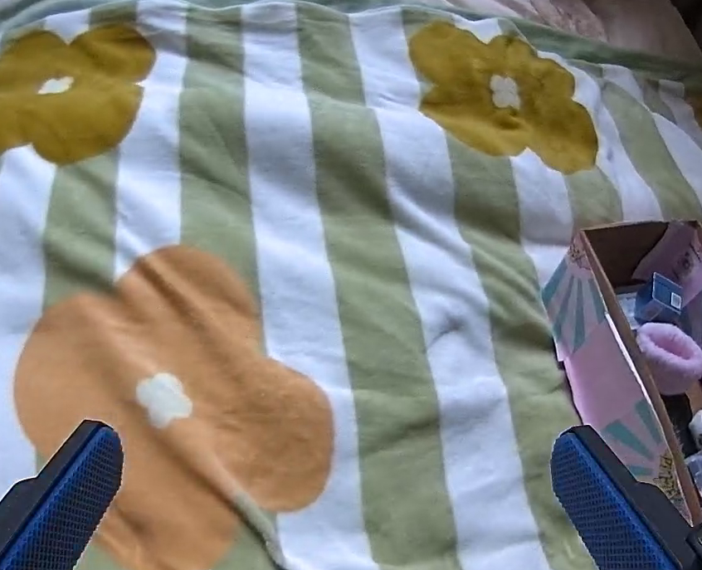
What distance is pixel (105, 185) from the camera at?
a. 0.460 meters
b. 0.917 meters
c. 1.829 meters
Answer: a
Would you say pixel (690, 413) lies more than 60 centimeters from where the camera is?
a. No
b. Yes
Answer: a
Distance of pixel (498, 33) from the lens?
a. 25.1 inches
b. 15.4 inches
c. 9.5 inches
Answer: a
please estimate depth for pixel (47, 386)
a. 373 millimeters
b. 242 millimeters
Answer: a
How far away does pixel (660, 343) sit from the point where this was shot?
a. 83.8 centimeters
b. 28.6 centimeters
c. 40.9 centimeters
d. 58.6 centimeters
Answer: c
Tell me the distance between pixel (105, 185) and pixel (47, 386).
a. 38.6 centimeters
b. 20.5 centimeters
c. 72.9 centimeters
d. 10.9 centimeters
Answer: b
